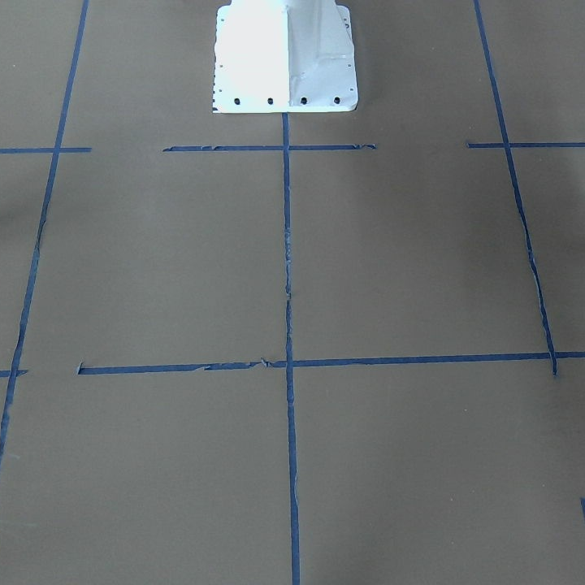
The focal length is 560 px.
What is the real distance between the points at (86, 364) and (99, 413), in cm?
7.7
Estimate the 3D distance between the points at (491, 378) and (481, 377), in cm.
1.5
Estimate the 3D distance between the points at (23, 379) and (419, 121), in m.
0.784
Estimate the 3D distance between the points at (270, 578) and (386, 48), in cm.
95.8
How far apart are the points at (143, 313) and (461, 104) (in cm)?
68.9
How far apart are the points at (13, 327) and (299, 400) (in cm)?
44.4
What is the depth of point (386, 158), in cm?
100.1
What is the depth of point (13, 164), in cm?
96.1
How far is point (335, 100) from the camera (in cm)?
102.6
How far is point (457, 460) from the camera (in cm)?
78.7
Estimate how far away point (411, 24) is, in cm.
113.4
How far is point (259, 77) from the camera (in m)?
1.043
